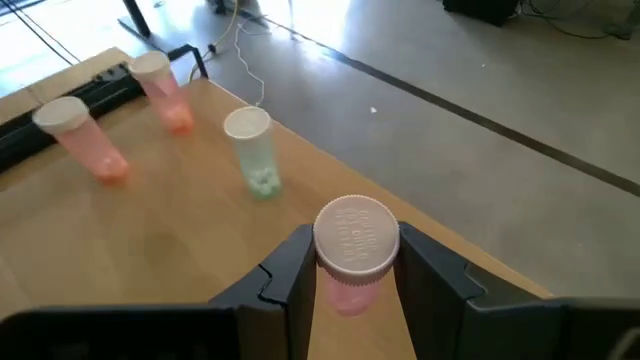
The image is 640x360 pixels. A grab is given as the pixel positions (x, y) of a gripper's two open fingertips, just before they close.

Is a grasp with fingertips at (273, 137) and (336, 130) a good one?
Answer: No

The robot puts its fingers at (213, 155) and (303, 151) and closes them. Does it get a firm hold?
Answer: Yes

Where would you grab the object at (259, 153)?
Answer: [[219, 168], [294, 148]]

